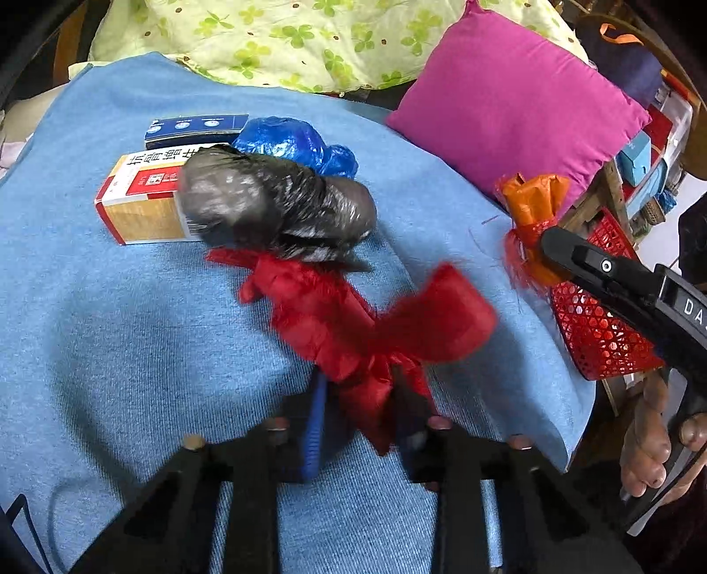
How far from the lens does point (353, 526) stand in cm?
9.0

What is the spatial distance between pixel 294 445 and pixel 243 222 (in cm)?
8.2

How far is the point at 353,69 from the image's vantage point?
1.917 feet

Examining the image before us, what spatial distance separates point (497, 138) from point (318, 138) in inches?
12.78

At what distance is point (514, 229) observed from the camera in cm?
12.8

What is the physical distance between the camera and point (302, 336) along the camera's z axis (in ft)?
0.372

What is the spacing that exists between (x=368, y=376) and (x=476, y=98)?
1.454 feet

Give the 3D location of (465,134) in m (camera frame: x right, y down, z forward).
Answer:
(0.180, -0.268, 0.345)

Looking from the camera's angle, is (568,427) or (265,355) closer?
(265,355)

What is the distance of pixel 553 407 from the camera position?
6.99 inches

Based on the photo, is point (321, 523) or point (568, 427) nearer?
point (321, 523)

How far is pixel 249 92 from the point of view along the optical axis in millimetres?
363

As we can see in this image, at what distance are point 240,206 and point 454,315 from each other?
0.293 ft

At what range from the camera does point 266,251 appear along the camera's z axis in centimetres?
11.5

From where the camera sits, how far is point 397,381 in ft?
0.335

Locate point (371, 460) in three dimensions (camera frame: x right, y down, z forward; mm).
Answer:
(9, 74, 113)

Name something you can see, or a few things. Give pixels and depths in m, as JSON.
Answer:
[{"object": "red bag", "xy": [354, 327], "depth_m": 0.116}]

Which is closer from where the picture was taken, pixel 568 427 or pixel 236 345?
pixel 236 345
